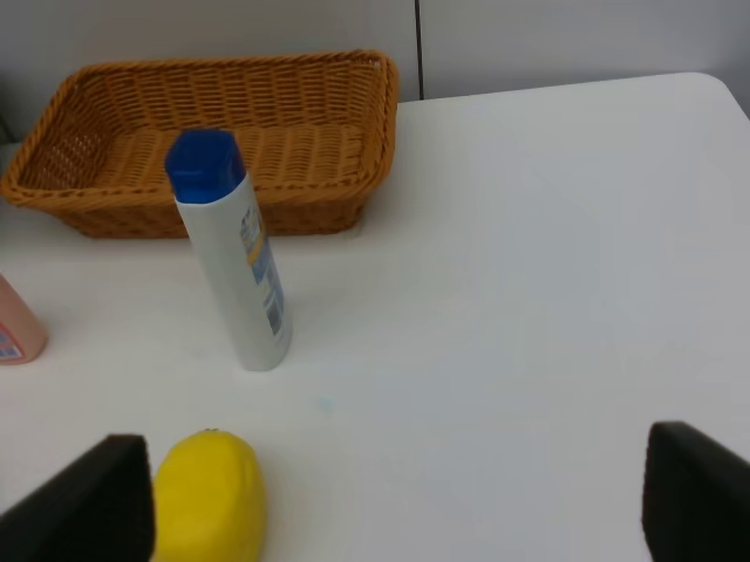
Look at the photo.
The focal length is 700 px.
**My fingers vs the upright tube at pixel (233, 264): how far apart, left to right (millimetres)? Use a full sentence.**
Laterally, the upright tube at pixel (233, 264) lies away from the gripper tips by 82 millimetres left.

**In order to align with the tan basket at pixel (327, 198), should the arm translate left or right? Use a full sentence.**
The tan basket at pixel (327, 198) lies to the gripper's left.

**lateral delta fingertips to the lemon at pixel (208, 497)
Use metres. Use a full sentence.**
Taken left-right from the claw, the lemon at pixel (208, 497) is located 0.087 metres left.

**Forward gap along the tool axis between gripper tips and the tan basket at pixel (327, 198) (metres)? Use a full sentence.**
In the gripper's forward direction, the gap from the tips to the tan basket at pixel (327, 198) measures 0.383 metres.

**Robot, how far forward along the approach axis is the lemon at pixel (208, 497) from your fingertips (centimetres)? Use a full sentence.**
Measured along the approach axis, the fingertips are short of the lemon at pixel (208, 497) by 19.1 centimetres.

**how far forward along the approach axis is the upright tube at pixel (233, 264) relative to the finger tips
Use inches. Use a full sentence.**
Ignoring sideways offset, the upright tube at pixel (233, 264) is ahead of the fingertips along the tool axis by 10.7 inches.

